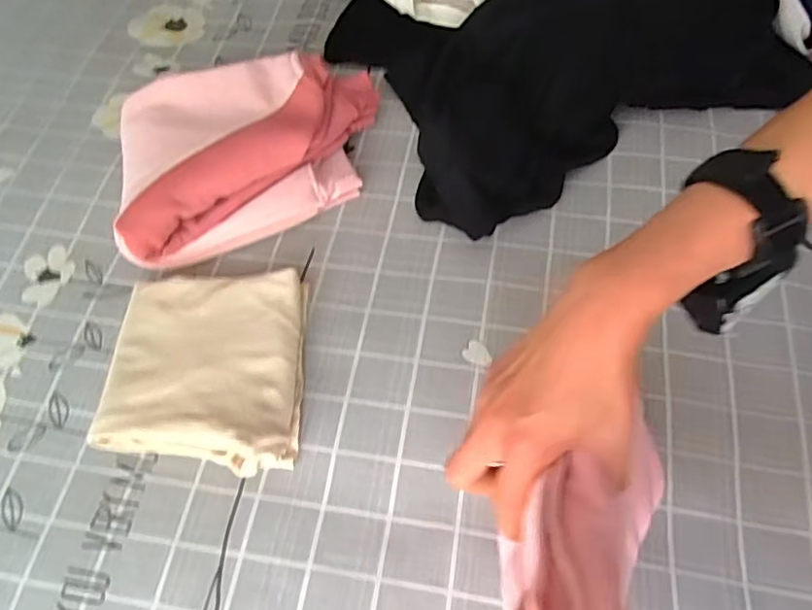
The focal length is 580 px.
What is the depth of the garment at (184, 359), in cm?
53.8
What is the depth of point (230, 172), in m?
0.596
